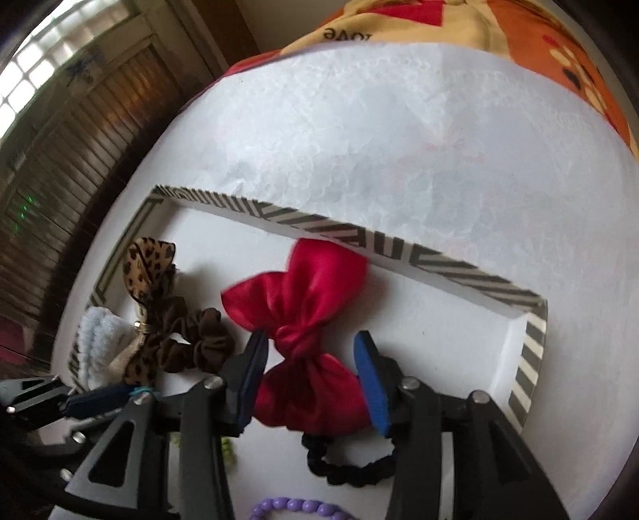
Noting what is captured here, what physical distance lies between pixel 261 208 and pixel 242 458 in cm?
16.2

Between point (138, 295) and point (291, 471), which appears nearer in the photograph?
point (291, 471)

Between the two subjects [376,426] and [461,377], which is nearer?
[376,426]

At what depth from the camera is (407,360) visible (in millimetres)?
120

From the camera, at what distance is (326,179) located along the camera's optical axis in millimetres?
166

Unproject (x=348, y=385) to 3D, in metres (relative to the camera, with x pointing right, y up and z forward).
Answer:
(0.019, -0.054, 0.108)

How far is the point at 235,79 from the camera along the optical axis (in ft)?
0.728

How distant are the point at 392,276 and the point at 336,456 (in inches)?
4.33

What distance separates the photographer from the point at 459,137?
0.127m

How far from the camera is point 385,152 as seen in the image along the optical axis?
0.149 m

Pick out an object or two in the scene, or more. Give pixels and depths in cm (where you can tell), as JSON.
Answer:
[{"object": "white cloth", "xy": [399, 140], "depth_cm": 14.5}, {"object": "striped-rim box", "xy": [475, 275], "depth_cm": 10.0}, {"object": "red bow hair tie", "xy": [303, 315]}, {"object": "dark wooden shutter", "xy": [80, 159]}]

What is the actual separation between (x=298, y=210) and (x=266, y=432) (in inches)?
5.20

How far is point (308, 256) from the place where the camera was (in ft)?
0.453

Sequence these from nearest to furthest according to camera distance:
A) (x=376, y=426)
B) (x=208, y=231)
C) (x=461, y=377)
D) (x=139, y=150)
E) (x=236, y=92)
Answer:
(x=376, y=426)
(x=461, y=377)
(x=208, y=231)
(x=236, y=92)
(x=139, y=150)

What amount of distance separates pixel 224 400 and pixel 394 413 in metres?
0.057

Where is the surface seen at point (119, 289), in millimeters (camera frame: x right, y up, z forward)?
(-197, -17, 197)

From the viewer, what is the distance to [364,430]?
0.109m

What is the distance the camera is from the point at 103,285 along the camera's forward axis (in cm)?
18.1
